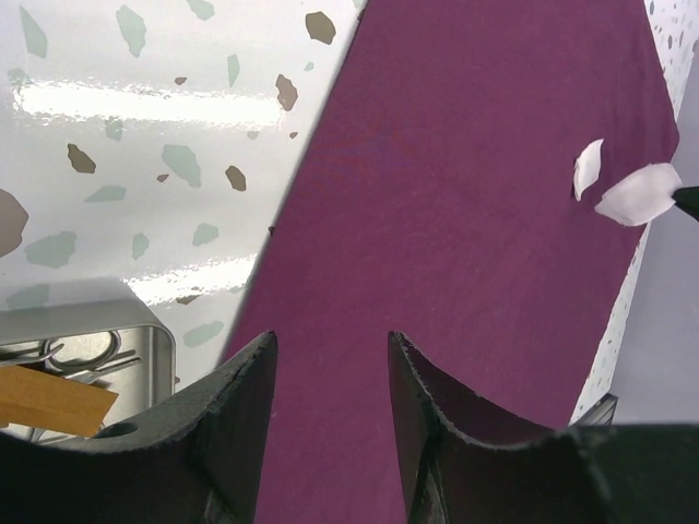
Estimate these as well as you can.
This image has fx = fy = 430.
The surface at column 424, row 119 is at a depth of 279 millimetres.
From the camera's viewpoint, the closer of the surface at column 341, row 21 and the surface at column 441, row 155 is the surface at column 341, row 21.
The distance between the lens and the surface at column 592, row 115 is 442 millimetres.
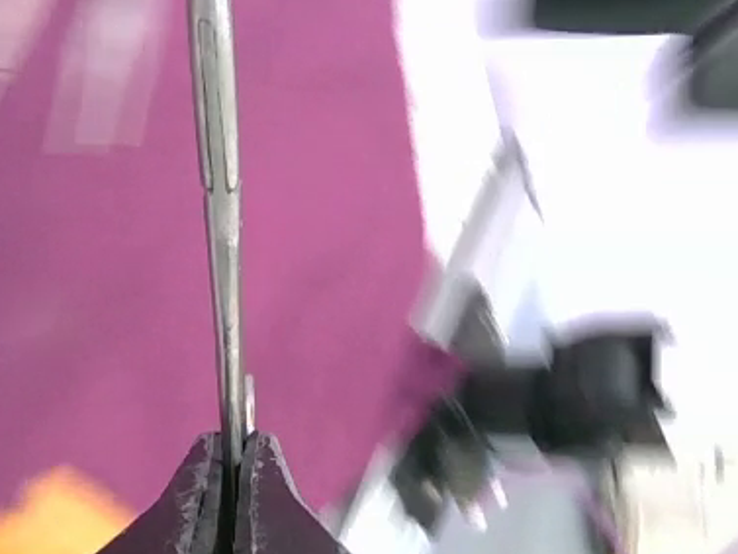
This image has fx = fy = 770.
The surface at column 57, row 462 is at a depth of 250 millimetres.
From the camera's viewpoint, the closer of the surface at column 153, row 20 and the surface at column 351, row 482 is the surface at column 153, row 20.
The distance between the lens and the surface at column 686, row 437 is 468 millimetres.
